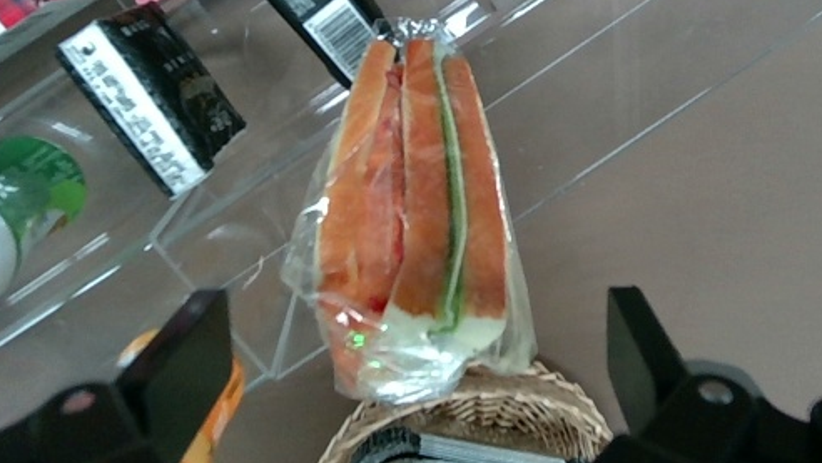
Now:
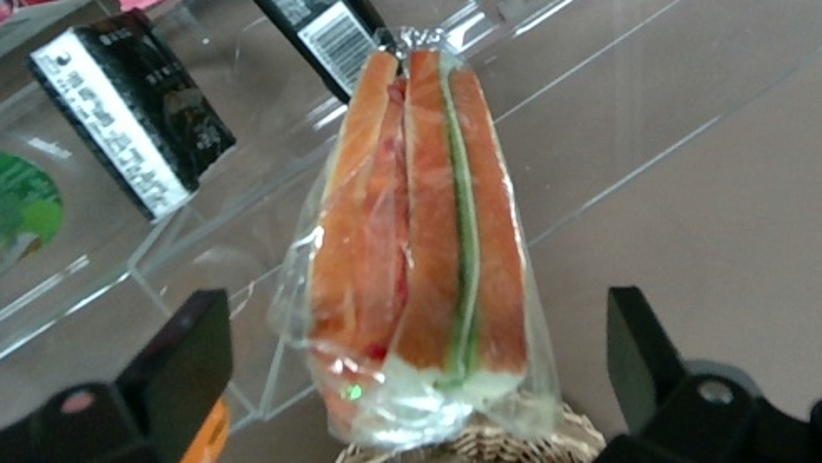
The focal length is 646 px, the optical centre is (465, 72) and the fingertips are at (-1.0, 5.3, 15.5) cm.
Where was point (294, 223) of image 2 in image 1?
[302, 198]
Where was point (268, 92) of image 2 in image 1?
[275, 79]
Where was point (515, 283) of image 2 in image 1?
[498, 243]
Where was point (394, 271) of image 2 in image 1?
[392, 233]
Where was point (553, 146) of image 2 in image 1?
[544, 124]
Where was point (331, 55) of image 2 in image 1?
[334, 44]
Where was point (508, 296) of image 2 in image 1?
[492, 254]
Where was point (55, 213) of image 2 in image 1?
[79, 192]
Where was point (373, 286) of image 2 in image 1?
[373, 246]
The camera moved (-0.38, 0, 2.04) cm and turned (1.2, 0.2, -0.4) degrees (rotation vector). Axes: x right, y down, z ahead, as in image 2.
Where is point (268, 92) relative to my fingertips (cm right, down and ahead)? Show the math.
In image 1: (275, 79)
Lens distortion: small
Corrected for the turn = (275, 79) rotated by (-1.2, -0.2, 0.4) degrees = (272, 91)
Shift in x = 272 − 268 = 4 px, too small to triangulate
Depth by eye ≈ 36.7 cm
Right of the camera = (x − centre x) × depth ÷ focal length = (268 − 465) × 36.7 ÷ 646 = -11.2 cm
Down from the camera = (y − centre y) × depth ÷ focal length = (92 − 72) × 36.7 ÷ 646 = 1.1 cm
Offset = (right, down, depth) − fingertips = (-11.2, 1.1, 36.7) − (-1.0, 5.3, 15.5) = (-10.2, -4.2, 21.2) cm
Would closing now pinch that exact spot? no
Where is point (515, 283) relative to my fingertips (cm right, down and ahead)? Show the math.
In image 1: (498, 243)
Lens distortion: small
Corrected for the turn = (498, 243) rotated by (-1.2, -0.2, 0.4) degrees = (495, 258)
Shift in y = 258 − 283 = -25 px
Pixels from centre = 258 − 72 = 186 px
Depth = (focal length × move down − pixels from centre × move ahead) ÷ shift = (646 × 0 − 186 × 2.04) ÷ (-25) = (0 − 379.44) ÷ (-25) = -379.44 ÷ (-25) = 15.2 cm
Right of the camera = (x − centre x) × depth ÷ focal length = (515 − 465) × 15.2 ÷ 646 = 1.2 cm
Down from the camera = (y − centre y) × depth ÷ focal length = (283 − 72) × 15.2 ÷ 646 = 5.0 cm
Offset = (right, down, depth) − fingertips = (1.2, 5.0, 15.2) − (-1.0, 5.3, 15.5) = (2.2, -0.3, -0.3) cm
Would closing now pinch that exact spot? maybe
